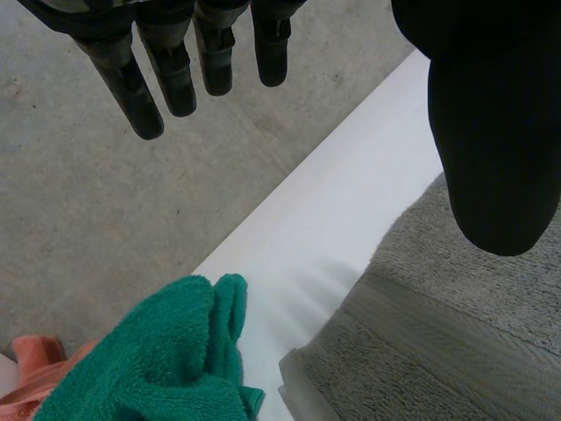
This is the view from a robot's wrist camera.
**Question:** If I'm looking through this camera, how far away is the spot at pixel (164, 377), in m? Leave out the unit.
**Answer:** 0.225

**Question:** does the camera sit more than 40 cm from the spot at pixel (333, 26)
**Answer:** Yes

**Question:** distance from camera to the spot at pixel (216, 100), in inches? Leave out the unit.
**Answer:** 24.9

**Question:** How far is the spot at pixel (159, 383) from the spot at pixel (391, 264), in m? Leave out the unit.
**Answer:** 0.192

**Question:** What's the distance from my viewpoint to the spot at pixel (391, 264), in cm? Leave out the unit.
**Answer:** 28.0

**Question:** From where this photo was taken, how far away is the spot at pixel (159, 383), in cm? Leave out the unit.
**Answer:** 22.1

